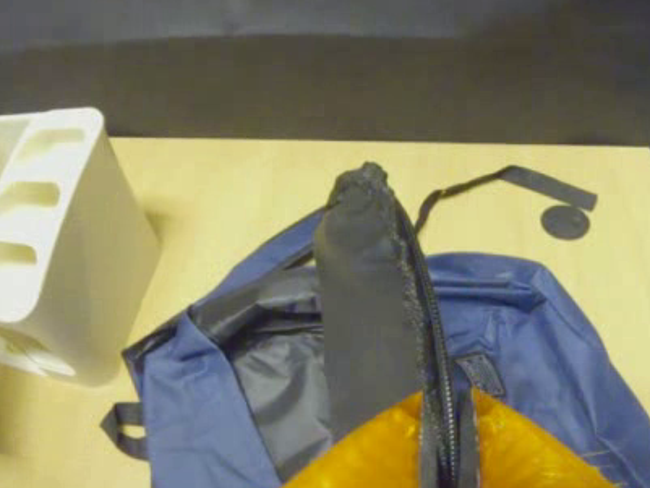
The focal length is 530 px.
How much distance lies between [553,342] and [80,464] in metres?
0.457

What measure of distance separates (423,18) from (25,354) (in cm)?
58.8

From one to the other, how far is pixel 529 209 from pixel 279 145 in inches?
14.65

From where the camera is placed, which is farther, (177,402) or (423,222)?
(423,222)

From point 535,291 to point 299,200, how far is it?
33.7 centimetres

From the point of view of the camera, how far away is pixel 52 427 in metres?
0.473

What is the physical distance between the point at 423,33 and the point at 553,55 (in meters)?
0.153

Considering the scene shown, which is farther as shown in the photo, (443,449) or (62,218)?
(62,218)

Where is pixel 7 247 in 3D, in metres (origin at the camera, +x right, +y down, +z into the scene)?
(-0.300, 0.010, 0.432)

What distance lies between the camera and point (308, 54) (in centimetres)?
61.9

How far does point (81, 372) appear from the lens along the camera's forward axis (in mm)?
464

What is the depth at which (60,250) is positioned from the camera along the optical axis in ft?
1.402

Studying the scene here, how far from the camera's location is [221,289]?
0.551 meters

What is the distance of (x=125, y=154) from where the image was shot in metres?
0.826

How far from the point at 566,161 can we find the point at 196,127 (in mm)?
539

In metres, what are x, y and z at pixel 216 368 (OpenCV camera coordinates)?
(-0.100, 0.124, 0.458)

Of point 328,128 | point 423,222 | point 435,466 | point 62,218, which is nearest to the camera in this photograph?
point 435,466

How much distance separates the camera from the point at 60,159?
1.602ft

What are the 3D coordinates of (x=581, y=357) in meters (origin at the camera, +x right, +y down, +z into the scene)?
(0.189, 0.101, 0.364)

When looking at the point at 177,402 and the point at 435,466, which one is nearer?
the point at 435,466

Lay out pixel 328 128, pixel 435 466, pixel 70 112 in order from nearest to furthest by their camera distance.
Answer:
pixel 435 466 < pixel 70 112 < pixel 328 128

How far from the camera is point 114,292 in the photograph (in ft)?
1.715

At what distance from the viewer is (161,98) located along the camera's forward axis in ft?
2.473
